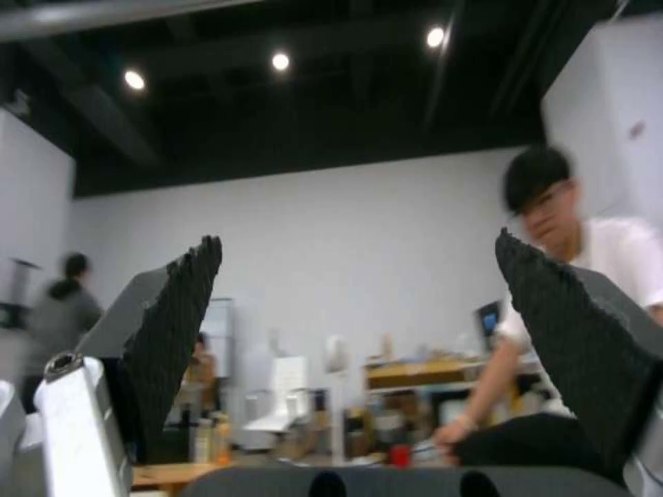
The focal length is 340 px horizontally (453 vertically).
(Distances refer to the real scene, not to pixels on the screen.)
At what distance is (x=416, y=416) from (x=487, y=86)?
13.954 feet

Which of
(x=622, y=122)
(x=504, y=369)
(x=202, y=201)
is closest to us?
(x=504, y=369)

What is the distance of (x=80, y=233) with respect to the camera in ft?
18.215

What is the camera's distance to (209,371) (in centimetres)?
370.5

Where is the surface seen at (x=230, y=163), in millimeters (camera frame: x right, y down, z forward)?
(-1797, -1092, 5757)

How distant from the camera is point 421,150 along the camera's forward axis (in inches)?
220.25

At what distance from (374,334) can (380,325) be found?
136 mm

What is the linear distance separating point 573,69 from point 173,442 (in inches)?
201.69

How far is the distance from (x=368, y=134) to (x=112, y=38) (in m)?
3.788

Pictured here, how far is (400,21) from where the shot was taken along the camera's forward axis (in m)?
4.116

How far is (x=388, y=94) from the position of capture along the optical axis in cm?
585.5

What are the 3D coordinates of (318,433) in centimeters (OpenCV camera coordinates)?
(-21.6, 175.7, 423.8)

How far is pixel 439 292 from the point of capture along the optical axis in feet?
16.428

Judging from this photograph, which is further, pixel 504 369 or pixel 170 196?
pixel 170 196

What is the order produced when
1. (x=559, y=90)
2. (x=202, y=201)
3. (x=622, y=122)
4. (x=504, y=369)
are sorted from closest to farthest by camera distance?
(x=504, y=369) → (x=622, y=122) → (x=559, y=90) → (x=202, y=201)

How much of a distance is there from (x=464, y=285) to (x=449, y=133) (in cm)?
195.5

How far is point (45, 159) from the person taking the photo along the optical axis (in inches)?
186.88

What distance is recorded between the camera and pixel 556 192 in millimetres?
1043

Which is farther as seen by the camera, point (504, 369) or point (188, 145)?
point (188, 145)

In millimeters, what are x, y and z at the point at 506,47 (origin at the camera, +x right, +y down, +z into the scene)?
(2591, -2280, 5080)

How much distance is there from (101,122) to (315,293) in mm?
3649

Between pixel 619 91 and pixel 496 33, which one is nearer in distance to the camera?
pixel 619 91

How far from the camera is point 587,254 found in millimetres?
1007
